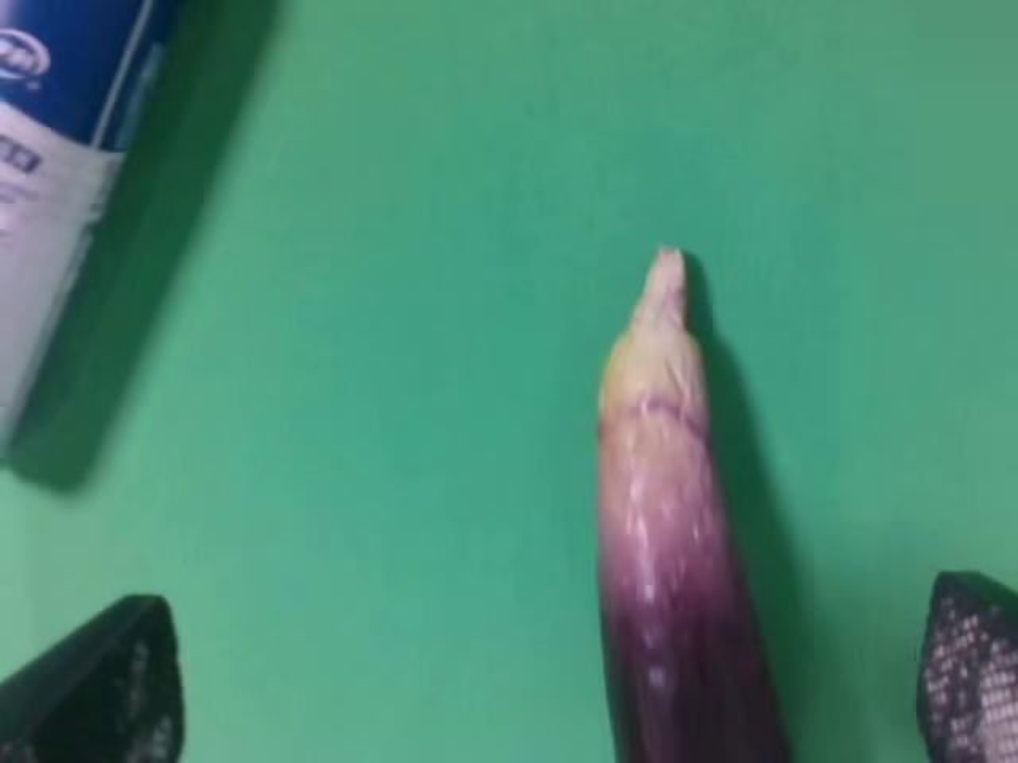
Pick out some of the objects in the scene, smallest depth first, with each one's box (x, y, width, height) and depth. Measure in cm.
1. purple eggplant: [598, 250, 191, 513], 20.9 cm
2. blue and white can: [0, 0, 181, 455], 21.7 cm

